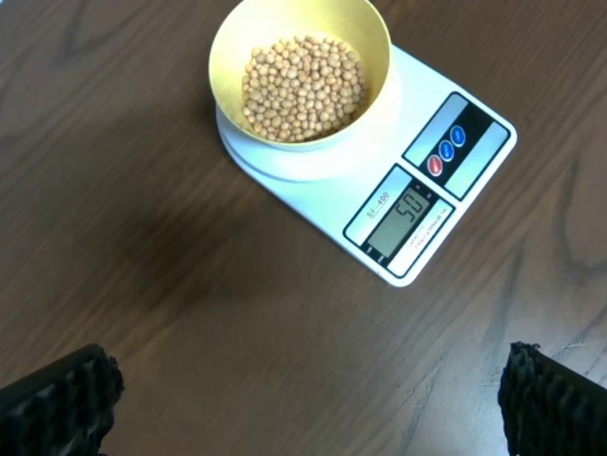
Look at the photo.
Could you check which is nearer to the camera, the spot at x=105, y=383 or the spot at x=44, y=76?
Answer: That would be the spot at x=105, y=383.
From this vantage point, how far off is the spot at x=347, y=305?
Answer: Looks like 30.7 cm.
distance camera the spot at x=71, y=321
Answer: Roughly 33.4 cm.
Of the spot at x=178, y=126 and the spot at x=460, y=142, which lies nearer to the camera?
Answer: The closer one is the spot at x=460, y=142.
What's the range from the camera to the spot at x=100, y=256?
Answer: Looks like 34.3 cm.
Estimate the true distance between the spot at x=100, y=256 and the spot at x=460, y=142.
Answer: My estimate is 30.1 cm.
